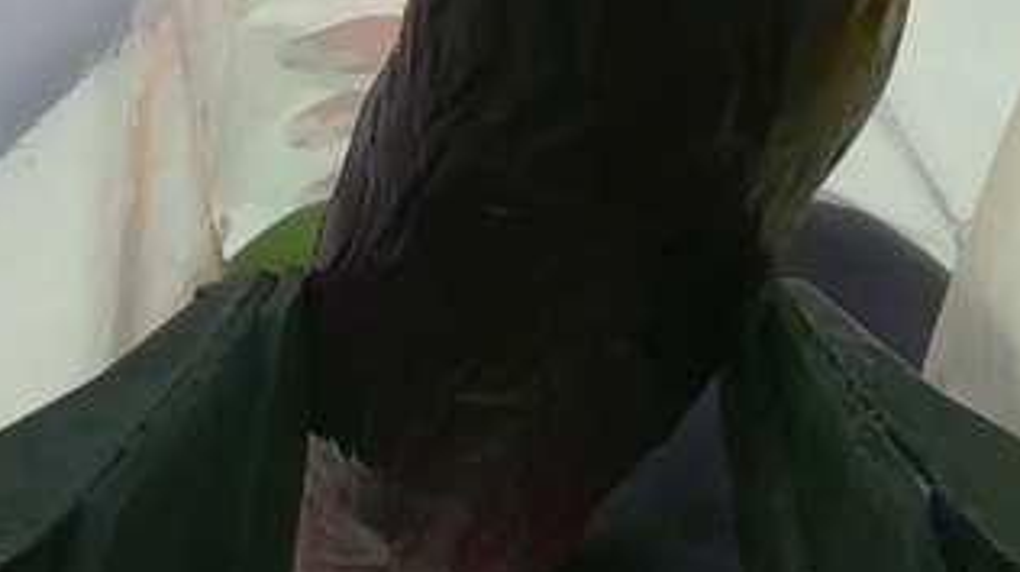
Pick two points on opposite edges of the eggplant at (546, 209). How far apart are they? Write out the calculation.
Real span ≈ 3.9 cm
Opposite edges: (363, 112), (743, 313)
Span in the image = √((743 - 363)² + (313 - 112)²) = 430 px
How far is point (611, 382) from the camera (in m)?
0.13
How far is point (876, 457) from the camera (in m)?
0.09
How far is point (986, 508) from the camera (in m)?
0.08
